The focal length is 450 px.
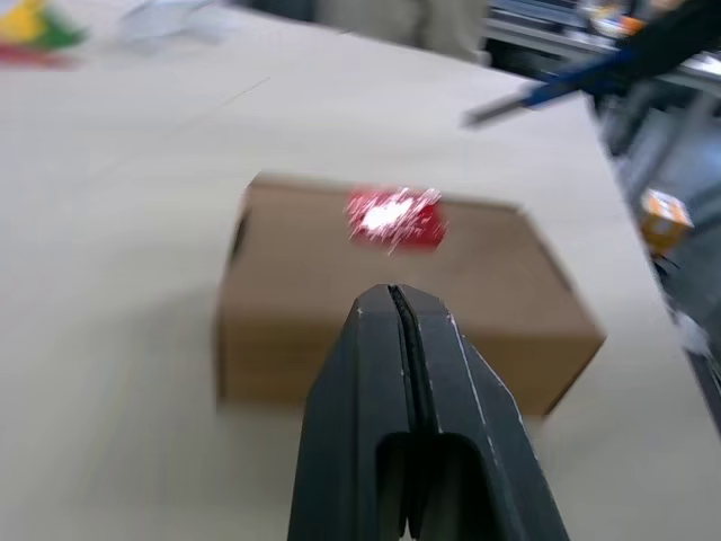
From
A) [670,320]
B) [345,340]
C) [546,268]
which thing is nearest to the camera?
[345,340]

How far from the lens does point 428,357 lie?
65 millimetres

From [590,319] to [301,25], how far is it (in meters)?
0.770

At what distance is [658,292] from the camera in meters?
0.329

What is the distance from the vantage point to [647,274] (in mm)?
344

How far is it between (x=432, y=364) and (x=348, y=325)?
0.65 inches

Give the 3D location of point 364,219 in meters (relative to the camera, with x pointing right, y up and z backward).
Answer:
(0.002, 0.026, -0.217)

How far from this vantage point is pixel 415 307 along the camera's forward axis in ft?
0.251

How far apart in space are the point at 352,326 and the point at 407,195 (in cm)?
17.2

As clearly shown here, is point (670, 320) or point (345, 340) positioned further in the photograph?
point (670, 320)

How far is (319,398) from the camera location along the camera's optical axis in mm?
65

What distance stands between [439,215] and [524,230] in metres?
0.045

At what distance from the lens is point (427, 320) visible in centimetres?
7.2

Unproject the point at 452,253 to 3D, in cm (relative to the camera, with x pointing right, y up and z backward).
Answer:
(4.3, 0.9, -20.8)

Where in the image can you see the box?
[496,292]

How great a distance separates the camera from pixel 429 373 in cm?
6.3

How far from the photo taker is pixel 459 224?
227 millimetres
